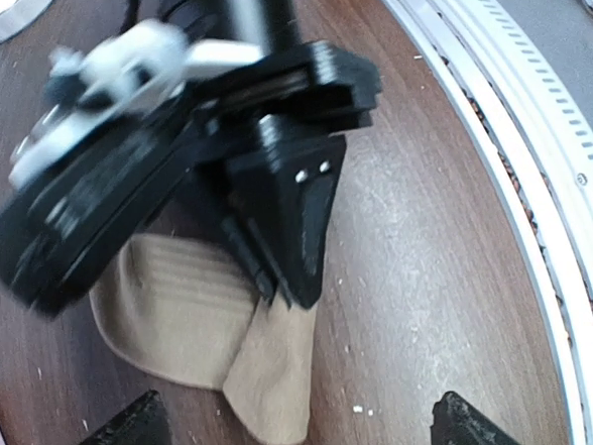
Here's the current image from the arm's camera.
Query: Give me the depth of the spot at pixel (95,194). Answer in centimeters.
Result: About 6.1 cm.
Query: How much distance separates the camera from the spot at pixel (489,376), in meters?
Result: I'd say 0.156 m.
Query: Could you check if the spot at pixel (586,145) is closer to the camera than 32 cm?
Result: Yes.
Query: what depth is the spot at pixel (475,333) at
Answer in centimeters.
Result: The camera is 16.5 cm from the spot at pixel (475,333).
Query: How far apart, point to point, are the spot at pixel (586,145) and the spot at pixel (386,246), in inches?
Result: Around 7.8 in, point to point.
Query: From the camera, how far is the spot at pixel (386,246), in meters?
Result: Around 0.184 m.
